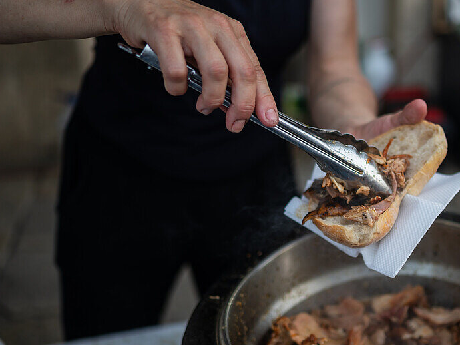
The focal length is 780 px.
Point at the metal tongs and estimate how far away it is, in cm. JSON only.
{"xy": [305, 138], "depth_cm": 64.1}
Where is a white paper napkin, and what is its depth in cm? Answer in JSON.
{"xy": [403, 225], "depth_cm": 69.5}
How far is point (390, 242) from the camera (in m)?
0.69
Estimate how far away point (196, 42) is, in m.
0.58
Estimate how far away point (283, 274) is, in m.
0.75
